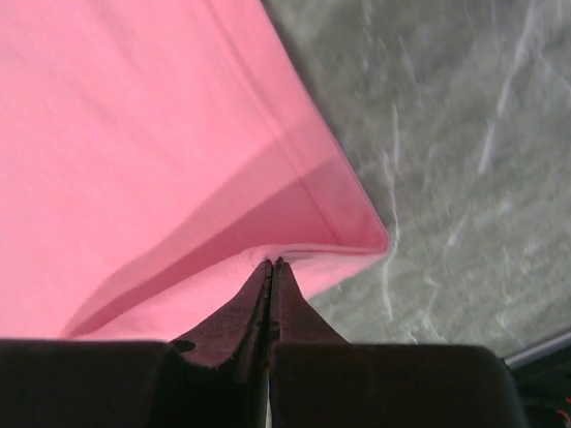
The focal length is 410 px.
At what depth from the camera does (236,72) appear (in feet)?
0.568

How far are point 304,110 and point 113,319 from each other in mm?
170

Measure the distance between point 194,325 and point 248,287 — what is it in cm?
15.3

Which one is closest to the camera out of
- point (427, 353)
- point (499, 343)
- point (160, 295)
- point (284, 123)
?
point (427, 353)

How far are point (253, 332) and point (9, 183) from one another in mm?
174

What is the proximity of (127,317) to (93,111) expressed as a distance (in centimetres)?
12.7

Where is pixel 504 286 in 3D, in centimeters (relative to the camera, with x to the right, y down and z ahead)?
(12.9, 4.3, 23.7)

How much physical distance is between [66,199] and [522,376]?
11.81 inches

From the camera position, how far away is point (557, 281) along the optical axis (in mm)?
236

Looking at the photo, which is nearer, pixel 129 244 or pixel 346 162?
pixel 346 162

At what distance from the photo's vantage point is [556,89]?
179mm

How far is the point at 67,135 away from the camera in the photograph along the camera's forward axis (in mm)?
185

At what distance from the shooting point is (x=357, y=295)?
238mm

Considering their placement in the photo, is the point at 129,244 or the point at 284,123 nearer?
the point at 284,123

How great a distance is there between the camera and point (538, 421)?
0.822 feet

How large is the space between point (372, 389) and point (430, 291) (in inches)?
8.76

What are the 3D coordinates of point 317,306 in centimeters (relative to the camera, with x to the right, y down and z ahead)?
(1.9, 5.5, 24.1)

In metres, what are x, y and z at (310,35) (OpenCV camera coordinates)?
(0.010, -0.073, 0.166)

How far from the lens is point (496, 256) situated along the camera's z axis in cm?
22.6

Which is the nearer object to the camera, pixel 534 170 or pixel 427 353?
pixel 427 353

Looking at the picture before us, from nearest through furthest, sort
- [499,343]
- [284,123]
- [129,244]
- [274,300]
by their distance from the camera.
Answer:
1. [274,300]
2. [284,123]
3. [129,244]
4. [499,343]

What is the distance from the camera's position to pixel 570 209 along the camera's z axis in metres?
0.211

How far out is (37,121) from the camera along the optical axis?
182 millimetres
